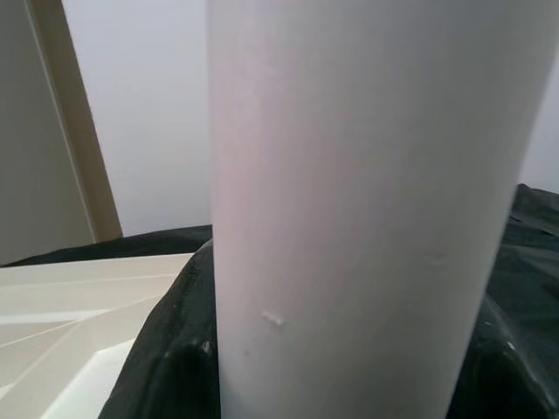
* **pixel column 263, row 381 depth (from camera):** 2.2 in
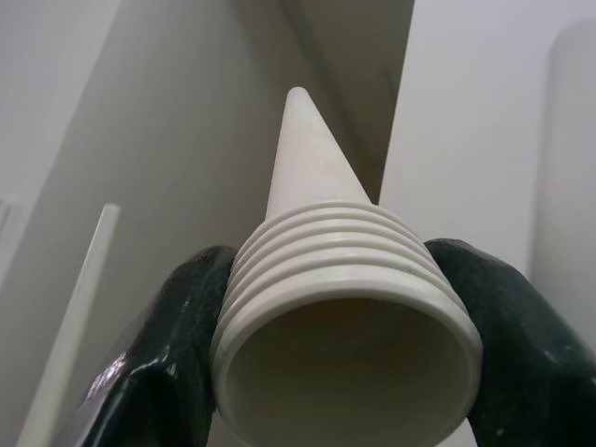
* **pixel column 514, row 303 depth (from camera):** 2.4 in
